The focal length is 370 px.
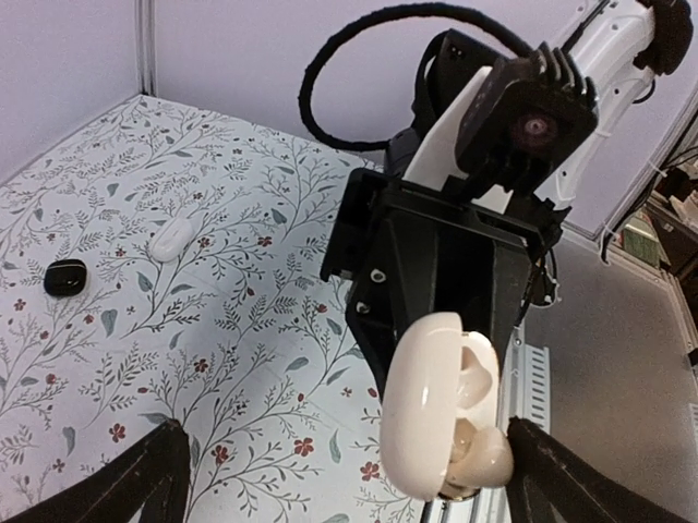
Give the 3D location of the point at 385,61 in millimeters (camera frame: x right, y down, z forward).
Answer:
(66, -322, 555)

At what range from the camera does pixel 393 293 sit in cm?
13.2

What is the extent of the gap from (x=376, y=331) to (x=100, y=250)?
386mm

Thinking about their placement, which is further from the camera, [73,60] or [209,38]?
[209,38]

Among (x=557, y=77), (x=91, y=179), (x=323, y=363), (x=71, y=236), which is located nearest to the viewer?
(x=557, y=77)

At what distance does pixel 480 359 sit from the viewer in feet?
0.360

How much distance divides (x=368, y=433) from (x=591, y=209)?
593mm

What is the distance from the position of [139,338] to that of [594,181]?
2.434 ft

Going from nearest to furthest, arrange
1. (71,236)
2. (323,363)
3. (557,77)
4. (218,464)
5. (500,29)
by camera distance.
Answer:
1. (557,77)
2. (500,29)
3. (218,464)
4. (323,363)
5. (71,236)

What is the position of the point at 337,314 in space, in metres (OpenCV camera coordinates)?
(-0.009, 0.063, 0.403)

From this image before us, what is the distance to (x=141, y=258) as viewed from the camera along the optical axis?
1.288 feet

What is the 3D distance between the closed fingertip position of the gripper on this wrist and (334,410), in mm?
252

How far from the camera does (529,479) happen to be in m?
0.077

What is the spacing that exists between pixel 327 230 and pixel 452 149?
1.141 ft

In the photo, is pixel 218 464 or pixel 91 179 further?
pixel 91 179

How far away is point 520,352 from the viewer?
413 millimetres

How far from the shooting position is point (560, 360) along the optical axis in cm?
41.8

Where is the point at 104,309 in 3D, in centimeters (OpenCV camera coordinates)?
(-25.7, 5.7, 33.7)

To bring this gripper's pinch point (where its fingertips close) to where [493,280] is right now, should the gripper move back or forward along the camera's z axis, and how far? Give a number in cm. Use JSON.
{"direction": "forward", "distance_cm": 4.2}

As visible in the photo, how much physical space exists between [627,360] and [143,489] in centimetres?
61.3

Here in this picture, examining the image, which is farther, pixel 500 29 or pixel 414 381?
pixel 500 29

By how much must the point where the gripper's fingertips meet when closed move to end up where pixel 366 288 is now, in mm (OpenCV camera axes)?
(9, -38, 63)

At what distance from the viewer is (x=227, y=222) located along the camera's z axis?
46.1 cm

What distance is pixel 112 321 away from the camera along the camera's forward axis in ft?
1.085

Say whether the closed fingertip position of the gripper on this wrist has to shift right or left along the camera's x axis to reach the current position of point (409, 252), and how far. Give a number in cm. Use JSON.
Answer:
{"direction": "right", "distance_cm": 2.3}

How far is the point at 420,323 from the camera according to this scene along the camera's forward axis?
9.8 cm

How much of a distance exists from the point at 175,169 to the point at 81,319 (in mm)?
276
